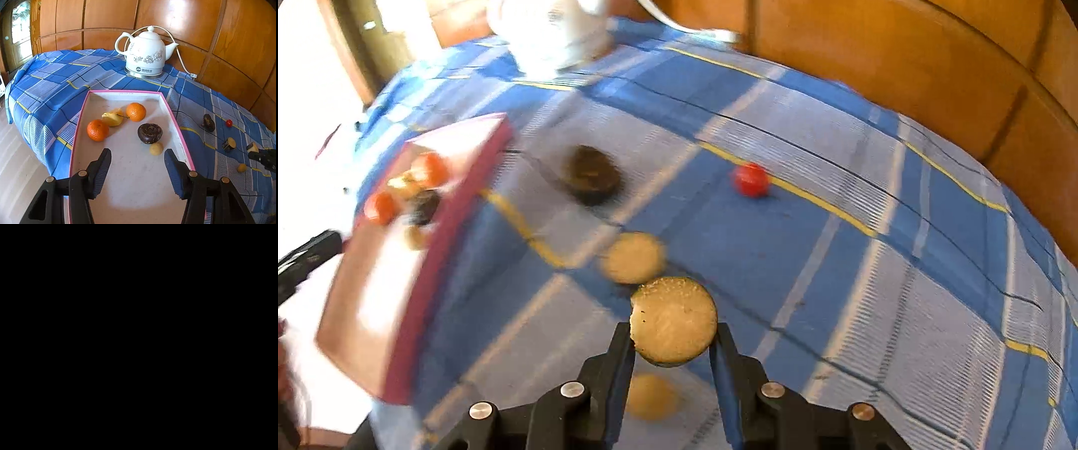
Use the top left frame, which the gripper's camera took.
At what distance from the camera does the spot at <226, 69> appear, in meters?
The camera is 0.415 m from the spot at <226, 69>.
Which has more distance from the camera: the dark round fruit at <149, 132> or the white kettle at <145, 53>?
The white kettle is more distant.
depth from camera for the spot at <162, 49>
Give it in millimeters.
Around 362 mm.
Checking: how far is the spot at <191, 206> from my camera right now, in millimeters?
41 mm, roughly.
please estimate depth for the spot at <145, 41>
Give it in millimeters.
That's 342 mm.
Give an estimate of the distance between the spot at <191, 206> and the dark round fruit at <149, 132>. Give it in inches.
I get 6.4 in.
